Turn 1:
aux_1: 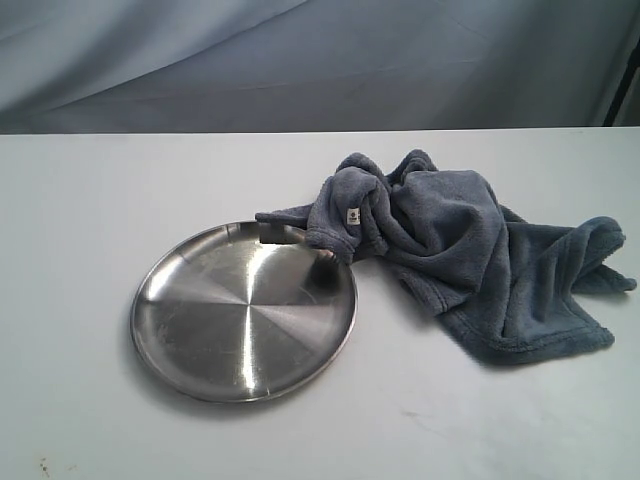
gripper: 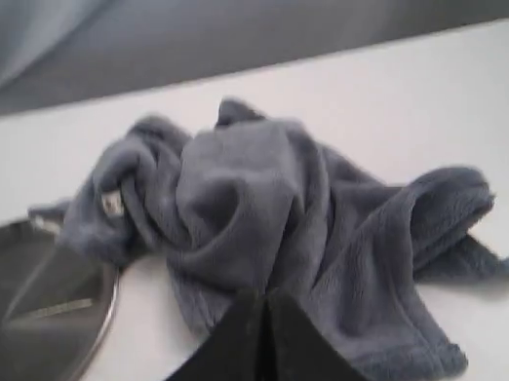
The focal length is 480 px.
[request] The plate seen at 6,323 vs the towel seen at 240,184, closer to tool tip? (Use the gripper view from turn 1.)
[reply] towel
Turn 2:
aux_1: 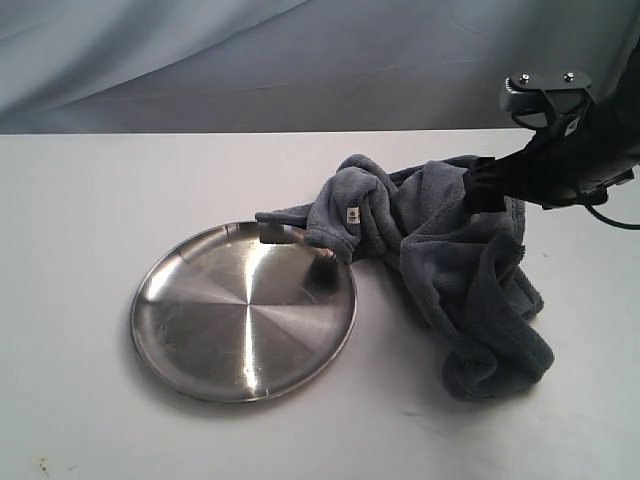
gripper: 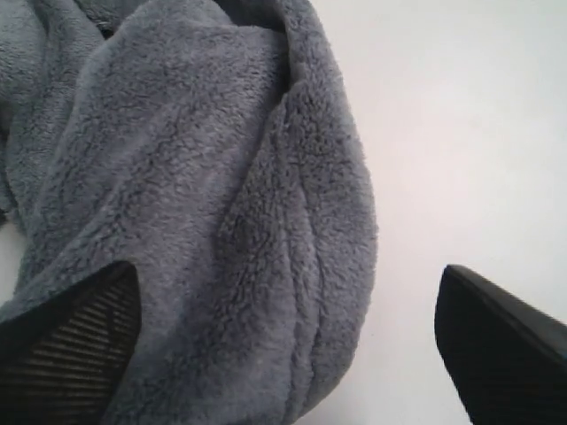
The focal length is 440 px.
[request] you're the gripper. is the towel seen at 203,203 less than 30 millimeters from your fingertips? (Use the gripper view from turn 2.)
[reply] no
